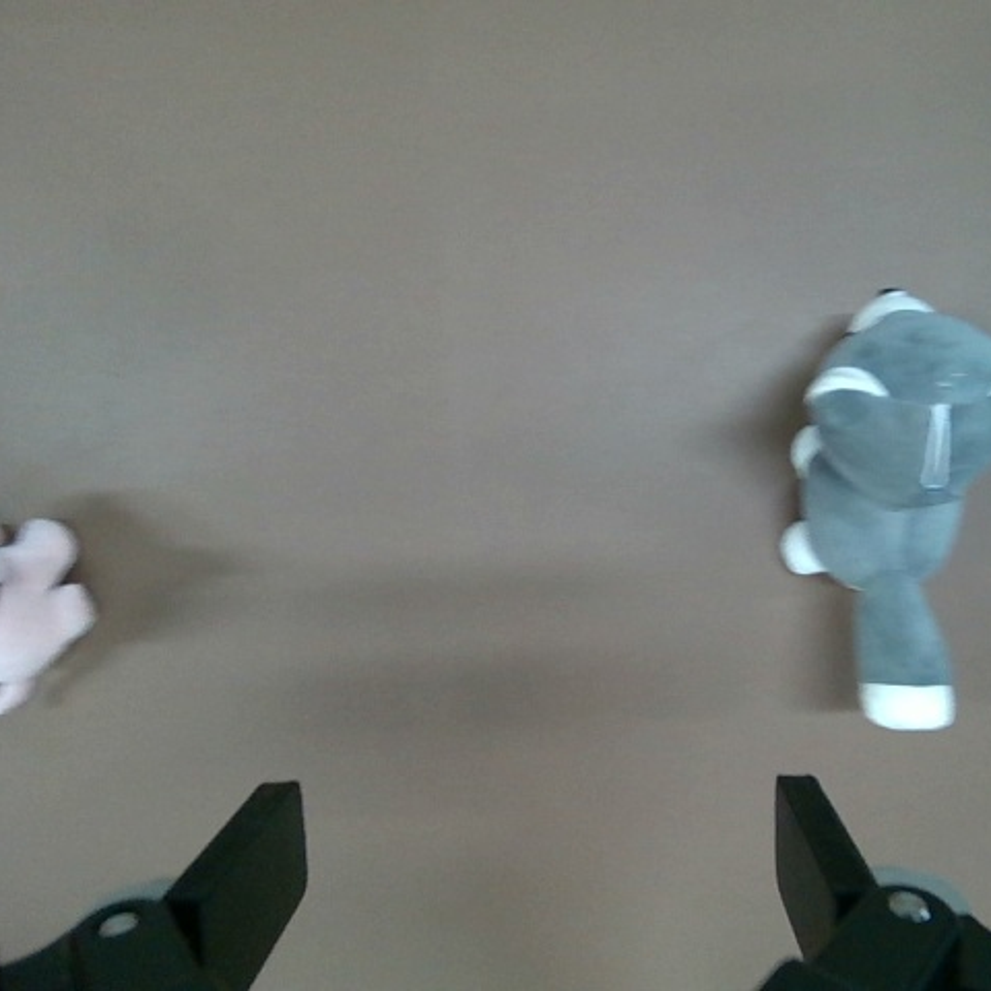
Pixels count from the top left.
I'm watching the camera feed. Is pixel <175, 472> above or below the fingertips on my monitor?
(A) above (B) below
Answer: (A) above
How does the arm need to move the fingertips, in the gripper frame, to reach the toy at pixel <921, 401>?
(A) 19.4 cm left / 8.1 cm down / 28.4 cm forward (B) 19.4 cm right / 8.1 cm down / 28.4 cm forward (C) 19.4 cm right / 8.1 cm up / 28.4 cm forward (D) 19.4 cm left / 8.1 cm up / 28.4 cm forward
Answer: (C) 19.4 cm right / 8.1 cm up / 28.4 cm forward
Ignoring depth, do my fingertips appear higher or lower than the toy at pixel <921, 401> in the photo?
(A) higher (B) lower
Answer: (B) lower
